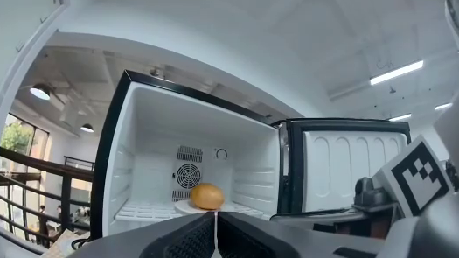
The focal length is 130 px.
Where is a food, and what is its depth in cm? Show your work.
Pixel: (208, 195)
Opposite edges: (190, 196), (224, 196)
Apparent size = 224 - 190 = 34 px
True size ≈ 8.5 cm
Distance from the camera = focal length × true size / apparent size = 130 × 8.5 / 34 = 32.5 cm
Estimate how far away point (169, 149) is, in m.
0.41
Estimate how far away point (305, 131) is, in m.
0.30
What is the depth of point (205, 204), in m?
0.30
